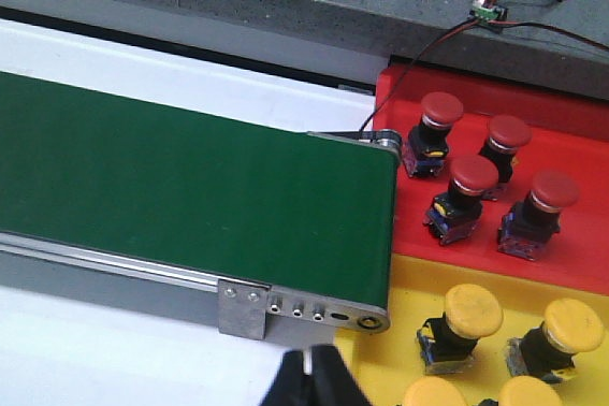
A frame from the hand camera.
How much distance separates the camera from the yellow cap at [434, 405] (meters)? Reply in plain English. The depth of the yellow cap at [434, 405] is 0.299m.
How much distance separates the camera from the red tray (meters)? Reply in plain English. The depth of the red tray is 0.579m.
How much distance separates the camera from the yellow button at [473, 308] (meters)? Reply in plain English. The depth of the yellow button at [473, 308] is 0.339m.
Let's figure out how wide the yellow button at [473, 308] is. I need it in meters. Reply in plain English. The width across the yellow button at [473, 308] works out to 0.037m.
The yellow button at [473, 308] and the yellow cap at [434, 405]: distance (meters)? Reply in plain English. As the crow flies, the yellow button at [473, 308] to the yellow cap at [434, 405] is 0.073m.
